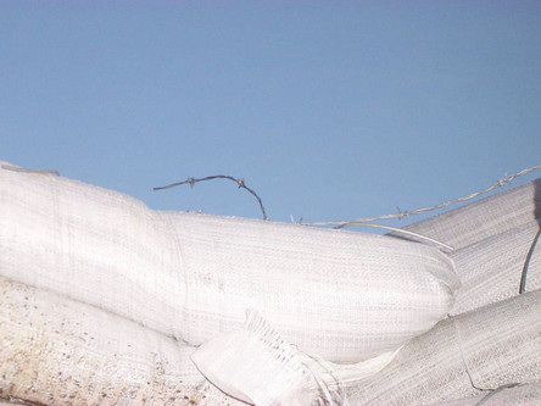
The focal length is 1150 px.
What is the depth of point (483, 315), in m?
1.731
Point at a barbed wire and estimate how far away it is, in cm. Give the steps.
Position in the image: (218, 177)
Endpoints: (154, 188), (261, 199)
Size in the image = sqrt((261 - 154)^2 + (199 - 188)^2) = 108 px
Physical size: about 19.0 cm
Depth = focal length * physical size / size in the image = 1150 * 19.0 / 108 = 202.3 cm
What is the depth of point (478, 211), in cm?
202.0
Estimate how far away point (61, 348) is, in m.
1.477
